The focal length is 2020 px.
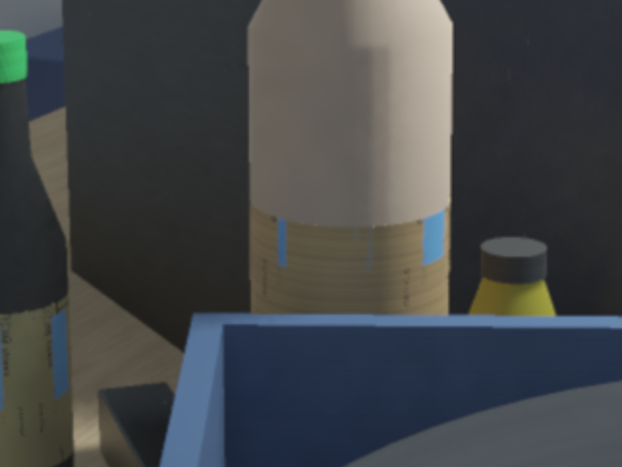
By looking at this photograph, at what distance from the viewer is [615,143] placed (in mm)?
1077

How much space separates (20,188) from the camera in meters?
0.866

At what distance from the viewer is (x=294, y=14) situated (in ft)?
2.753

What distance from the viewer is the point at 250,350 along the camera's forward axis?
2.765ft

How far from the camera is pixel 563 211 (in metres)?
1.072

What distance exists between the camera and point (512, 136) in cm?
104.4

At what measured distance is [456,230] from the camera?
104.2 centimetres

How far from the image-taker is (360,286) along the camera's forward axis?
33.85 inches
